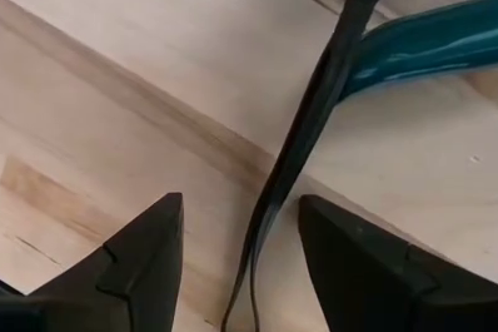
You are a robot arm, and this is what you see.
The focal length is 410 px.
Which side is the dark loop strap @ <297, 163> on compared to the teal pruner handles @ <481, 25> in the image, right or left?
Left.
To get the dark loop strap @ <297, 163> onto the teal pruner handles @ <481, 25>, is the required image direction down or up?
Up.
